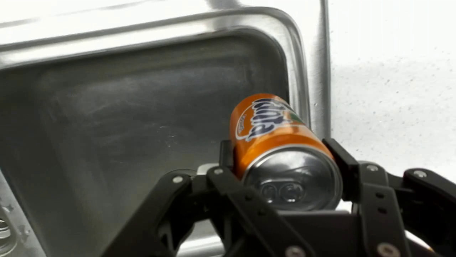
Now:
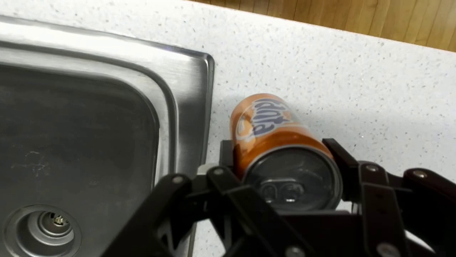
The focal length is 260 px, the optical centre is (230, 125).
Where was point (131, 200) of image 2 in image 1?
hidden
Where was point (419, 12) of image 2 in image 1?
out of view
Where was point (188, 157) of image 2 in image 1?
[317, 80]
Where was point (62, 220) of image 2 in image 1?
hidden
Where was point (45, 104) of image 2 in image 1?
[163, 83]
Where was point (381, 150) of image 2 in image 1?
out of view
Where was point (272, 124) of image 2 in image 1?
moved
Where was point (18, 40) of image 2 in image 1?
[169, 15]
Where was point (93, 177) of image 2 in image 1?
[213, 136]
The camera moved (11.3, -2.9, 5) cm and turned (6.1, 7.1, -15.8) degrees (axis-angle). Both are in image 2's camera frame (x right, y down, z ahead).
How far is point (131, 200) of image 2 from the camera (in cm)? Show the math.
Same point in image 1: hidden, so can't triangulate
Depth ≈ 41.5 cm
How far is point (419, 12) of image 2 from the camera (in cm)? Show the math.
Same point in image 1: out of view, so can't triangulate
Depth ≈ 110.1 cm
